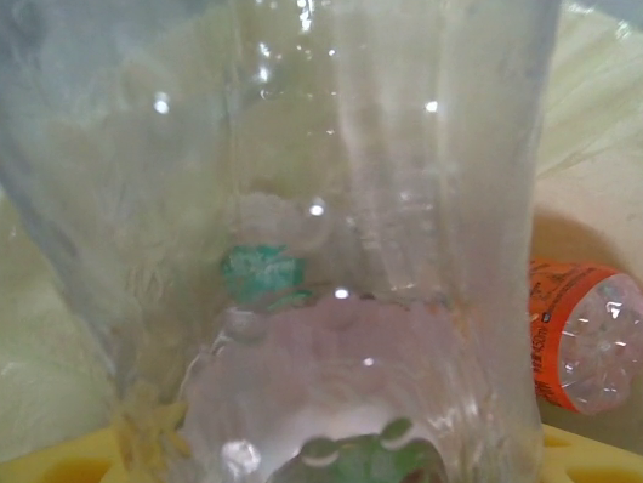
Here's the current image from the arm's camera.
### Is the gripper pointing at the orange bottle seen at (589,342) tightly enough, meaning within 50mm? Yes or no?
No.

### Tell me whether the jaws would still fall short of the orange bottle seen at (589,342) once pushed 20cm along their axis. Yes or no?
No.

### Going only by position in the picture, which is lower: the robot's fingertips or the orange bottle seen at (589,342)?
The robot's fingertips.

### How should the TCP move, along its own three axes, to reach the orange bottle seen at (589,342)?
101mm right / 45mm down / 95mm forward.

